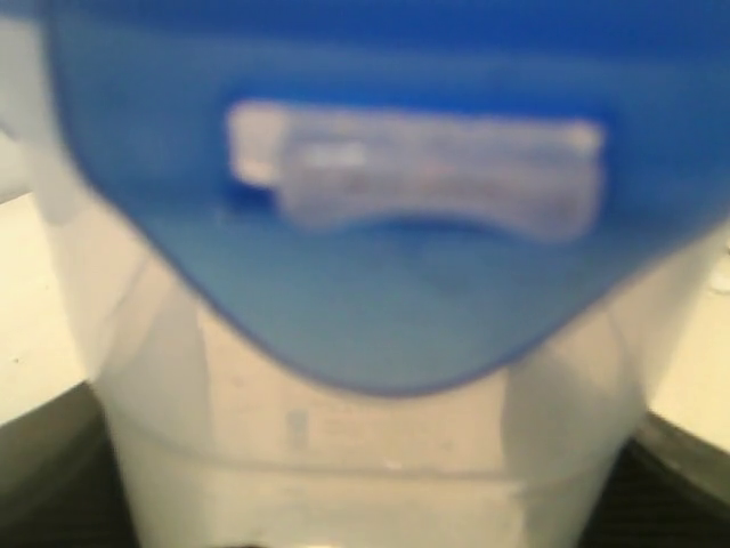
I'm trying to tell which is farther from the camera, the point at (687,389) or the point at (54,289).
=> point at (54,289)
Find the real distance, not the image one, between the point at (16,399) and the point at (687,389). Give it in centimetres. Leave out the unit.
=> 35.5
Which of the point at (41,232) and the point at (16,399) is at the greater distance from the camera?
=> point at (41,232)
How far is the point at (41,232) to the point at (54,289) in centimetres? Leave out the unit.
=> 9.3
